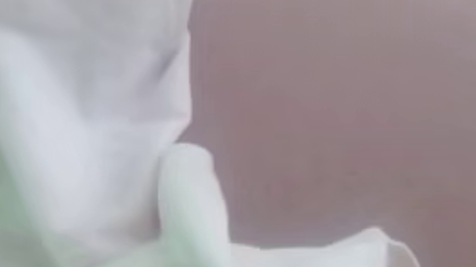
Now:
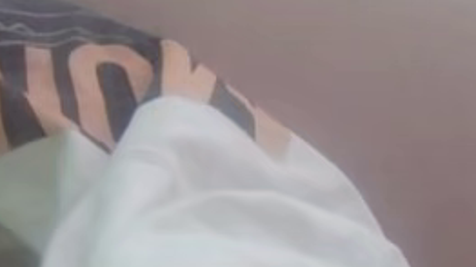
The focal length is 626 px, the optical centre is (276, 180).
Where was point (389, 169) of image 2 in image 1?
[459, 205]
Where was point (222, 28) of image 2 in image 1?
[313, 52]
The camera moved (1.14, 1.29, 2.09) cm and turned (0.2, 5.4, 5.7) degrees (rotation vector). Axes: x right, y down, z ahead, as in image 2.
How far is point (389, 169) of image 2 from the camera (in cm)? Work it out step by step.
In image 1: (459, 205)
Lens distortion: too large to triangulate
Depth by eye ≈ 35.1 cm
